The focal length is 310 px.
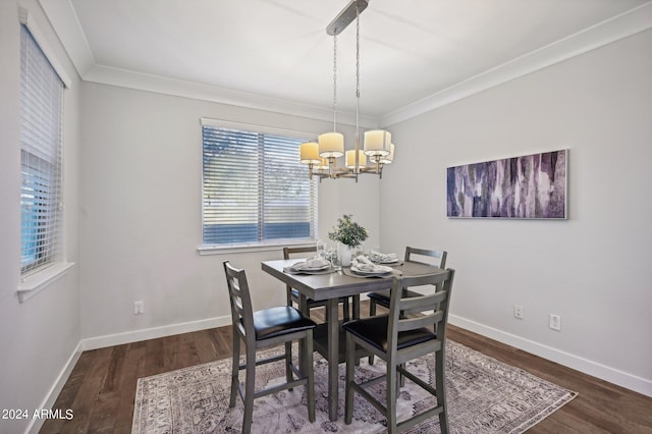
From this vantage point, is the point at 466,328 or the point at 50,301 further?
the point at 466,328

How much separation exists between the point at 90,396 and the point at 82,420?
0.91 ft

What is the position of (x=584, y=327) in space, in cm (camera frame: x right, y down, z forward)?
(209, 89, 255)

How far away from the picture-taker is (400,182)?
4309mm

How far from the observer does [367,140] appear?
221cm

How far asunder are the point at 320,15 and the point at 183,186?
2.17 meters

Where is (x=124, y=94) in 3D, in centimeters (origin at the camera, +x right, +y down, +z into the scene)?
(-196, -119, 306)

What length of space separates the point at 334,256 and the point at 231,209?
5.66 ft

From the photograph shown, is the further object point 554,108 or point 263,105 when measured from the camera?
point 263,105

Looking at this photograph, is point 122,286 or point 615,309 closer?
point 615,309

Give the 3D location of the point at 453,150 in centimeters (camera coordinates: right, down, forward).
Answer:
(145, -76, 357)

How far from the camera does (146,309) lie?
3.19 metres

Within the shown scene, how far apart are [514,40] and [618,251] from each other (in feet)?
5.97

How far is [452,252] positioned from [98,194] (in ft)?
12.2

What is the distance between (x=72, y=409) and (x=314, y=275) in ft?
5.85

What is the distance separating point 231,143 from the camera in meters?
3.65

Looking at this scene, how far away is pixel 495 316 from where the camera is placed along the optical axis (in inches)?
125

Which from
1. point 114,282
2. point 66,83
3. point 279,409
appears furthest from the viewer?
point 114,282

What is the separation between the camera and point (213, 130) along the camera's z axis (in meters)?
3.56

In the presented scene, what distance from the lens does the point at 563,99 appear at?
8.65 feet

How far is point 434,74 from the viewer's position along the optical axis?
125 inches

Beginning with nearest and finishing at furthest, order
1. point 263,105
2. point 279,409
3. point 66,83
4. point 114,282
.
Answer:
point 279,409 → point 66,83 → point 114,282 → point 263,105

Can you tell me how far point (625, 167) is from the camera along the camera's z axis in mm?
2316
